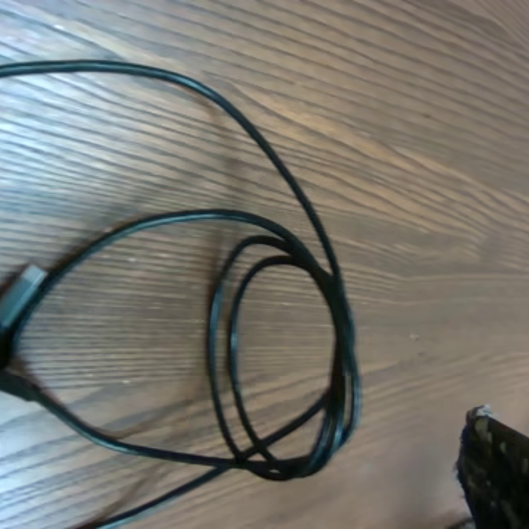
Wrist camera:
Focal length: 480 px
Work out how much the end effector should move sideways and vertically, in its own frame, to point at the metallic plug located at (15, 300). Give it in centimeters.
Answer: Move the gripper 9 cm left and 3 cm down.
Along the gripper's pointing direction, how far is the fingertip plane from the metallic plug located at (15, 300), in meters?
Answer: I'd say 0.10 m.
